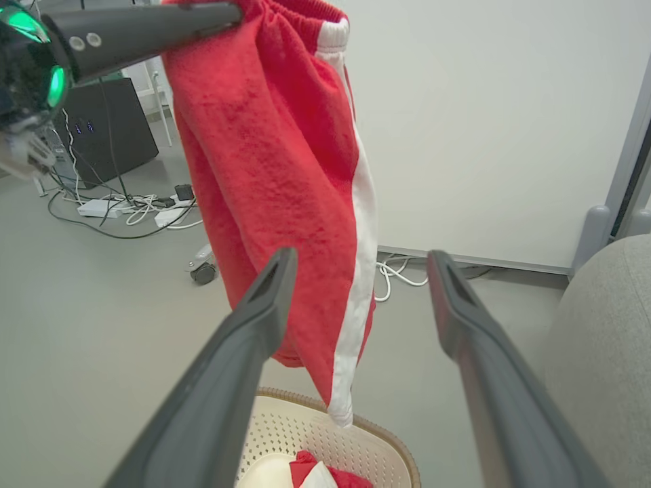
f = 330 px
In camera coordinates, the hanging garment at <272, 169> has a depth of 169 mm.
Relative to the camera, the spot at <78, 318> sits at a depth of 910 mm.
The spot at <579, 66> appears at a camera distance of 487 mm.
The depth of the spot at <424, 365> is 633 mm.
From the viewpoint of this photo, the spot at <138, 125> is 2033 mm away.
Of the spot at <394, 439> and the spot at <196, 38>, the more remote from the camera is the spot at <394, 439>.
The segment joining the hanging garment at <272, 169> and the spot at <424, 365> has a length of 583 mm.
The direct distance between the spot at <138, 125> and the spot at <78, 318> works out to 1500 mm.
